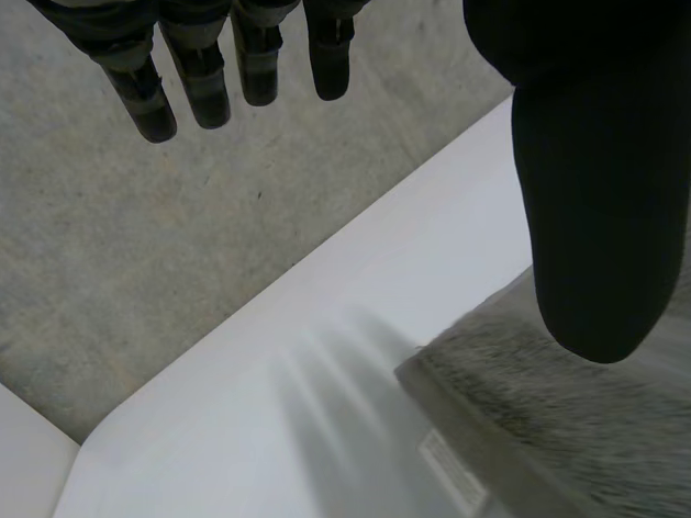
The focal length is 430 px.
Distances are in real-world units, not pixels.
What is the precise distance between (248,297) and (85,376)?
0.21m

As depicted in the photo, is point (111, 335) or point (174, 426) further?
point (111, 335)

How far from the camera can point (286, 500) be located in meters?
0.24

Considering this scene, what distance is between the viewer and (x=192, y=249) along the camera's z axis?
527 mm

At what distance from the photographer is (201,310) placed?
0.54 m

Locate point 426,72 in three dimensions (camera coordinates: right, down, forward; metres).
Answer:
(0.111, -0.254, 0.586)

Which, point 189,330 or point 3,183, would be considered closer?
point 3,183

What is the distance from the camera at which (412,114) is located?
59.1 cm

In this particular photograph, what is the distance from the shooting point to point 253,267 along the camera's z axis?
1.824 ft

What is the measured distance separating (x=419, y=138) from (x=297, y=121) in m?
0.17

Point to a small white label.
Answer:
(455, 473)

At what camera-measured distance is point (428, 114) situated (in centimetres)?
59.9

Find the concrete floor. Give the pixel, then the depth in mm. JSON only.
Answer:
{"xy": [159, 247], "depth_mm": 513}

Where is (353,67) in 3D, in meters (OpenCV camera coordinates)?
(0.010, -0.246, 0.552)

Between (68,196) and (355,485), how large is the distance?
43.9cm

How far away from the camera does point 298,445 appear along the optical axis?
275mm

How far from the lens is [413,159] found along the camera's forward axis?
60.4cm

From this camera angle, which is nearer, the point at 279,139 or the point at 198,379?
the point at 198,379

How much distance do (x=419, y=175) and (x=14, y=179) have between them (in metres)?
0.47
